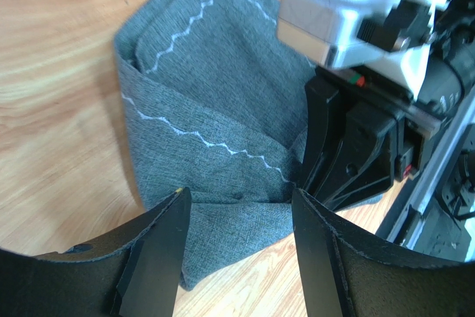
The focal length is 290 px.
Where does the light wavy stitch near (x=180, y=132) sit laterally compared with the fingertips? Reply in plain English. -> It's 4.2 cm left.
Along the approach vector, what's the offset from the TCP to the light wavy stitch near (x=180, y=132)? Reply in plain English. -> Still 5.7 cm.
